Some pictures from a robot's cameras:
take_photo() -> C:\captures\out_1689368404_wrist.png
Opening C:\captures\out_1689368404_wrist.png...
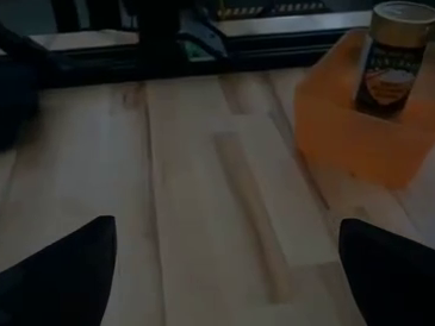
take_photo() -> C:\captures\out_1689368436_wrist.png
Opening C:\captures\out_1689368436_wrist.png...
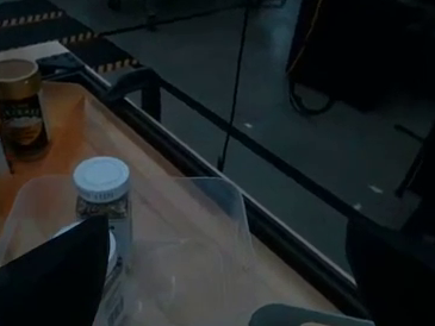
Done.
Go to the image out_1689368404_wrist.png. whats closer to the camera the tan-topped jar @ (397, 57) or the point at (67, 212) point at (67, 212)
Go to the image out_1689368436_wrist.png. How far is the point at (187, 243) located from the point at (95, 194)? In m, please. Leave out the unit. 0.138
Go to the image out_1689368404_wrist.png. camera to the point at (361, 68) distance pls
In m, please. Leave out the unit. 0.411
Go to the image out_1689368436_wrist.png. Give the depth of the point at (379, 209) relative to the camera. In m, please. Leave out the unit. 1.707
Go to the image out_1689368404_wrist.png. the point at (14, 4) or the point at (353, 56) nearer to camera point at (353, 56)
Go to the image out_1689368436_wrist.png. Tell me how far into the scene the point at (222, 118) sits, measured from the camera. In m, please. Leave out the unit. 2.125
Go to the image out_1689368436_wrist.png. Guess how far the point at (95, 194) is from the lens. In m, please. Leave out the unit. 0.297
